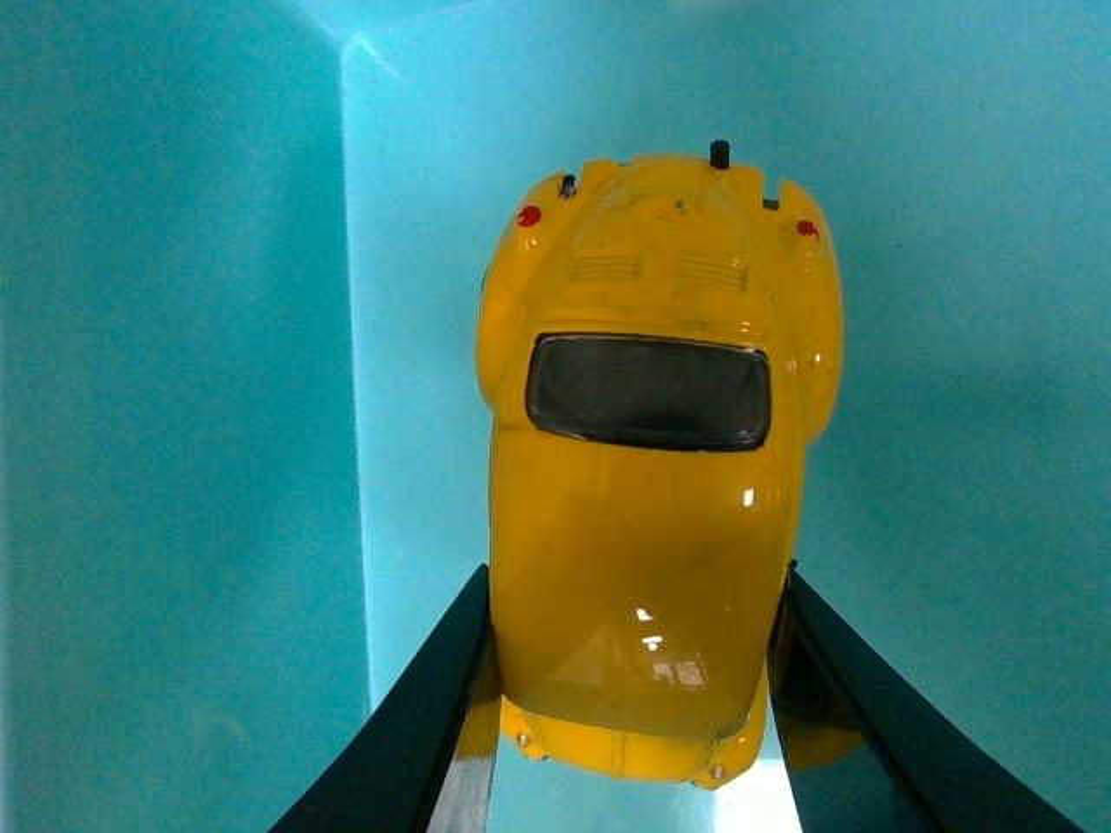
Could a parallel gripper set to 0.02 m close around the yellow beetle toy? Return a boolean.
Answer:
False
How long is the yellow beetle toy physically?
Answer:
0.083 m.
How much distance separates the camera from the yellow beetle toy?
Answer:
0.073 m.
